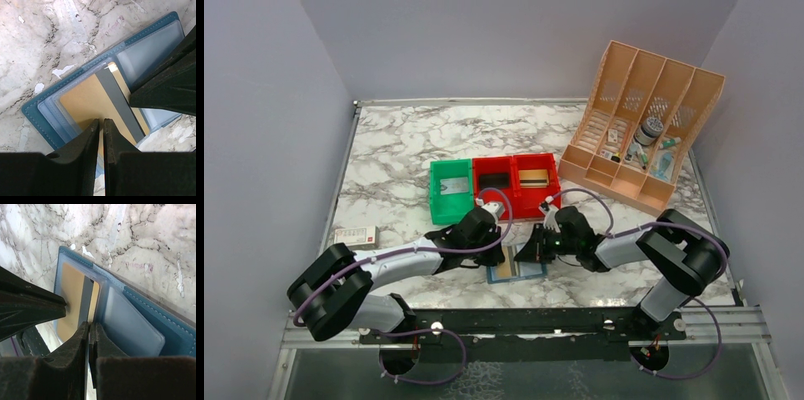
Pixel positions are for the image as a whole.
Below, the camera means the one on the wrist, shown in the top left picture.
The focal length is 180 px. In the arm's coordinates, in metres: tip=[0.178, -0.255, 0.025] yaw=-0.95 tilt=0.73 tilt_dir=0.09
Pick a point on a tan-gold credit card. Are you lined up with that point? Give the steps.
Tan-gold credit card: pixel (84, 100)
Going straight down, the gripper lands at: (94, 116)
Error right in the image ≈ -0.012 m
Error up in the image ≈ 0.018 m
Image right, in the arm's axes = (cos(yaw), sin(yaw)) = (cos(-0.95), sin(-0.95)) = (0.582, -0.813)
Image up, in the arm's axes = (-sin(yaw), cos(yaw)) = (0.813, 0.582)
Move = error right * image right + error up * image up = -0.012 * (0.582, -0.813) + 0.018 * (0.813, 0.582) = (0.008, 0.020) m
Goal = tip + move = (0.178, -0.255) + (0.008, 0.020) = (0.186, -0.235) m
Length of the move = sqrt(0.008^2 + 0.020^2) = 0.022 m
Lined up (within 0.02 m)? 0.022 >= 0.02, so no
